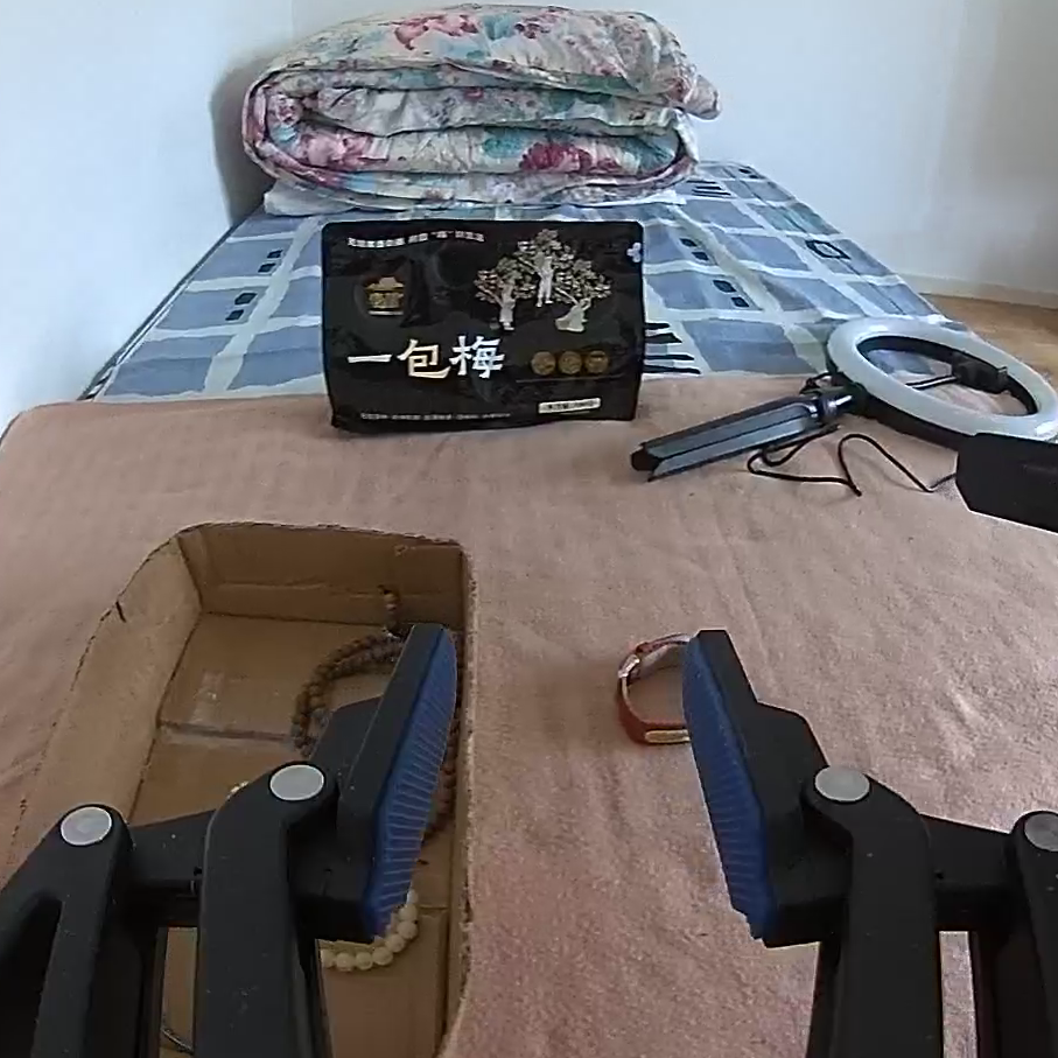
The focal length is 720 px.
Give me the width of the black snack bag near (447, 320), please. Reply in plain English.
Answer:
Close to 0.150 m.
Okay, and how long is the black snack bag near (447, 320)? Reply in plain English.
Answer:
Best guess, 0.235 m.
From this vantage point, how far off is the cardboard box near (195, 667)? Reply in plain English.
Answer:
That's 0.334 m.
Between the cardboard box near (195, 667) and the black snack bag near (447, 320), what's the distance? Reply in plain English.
Answer:
Around 0.294 m.
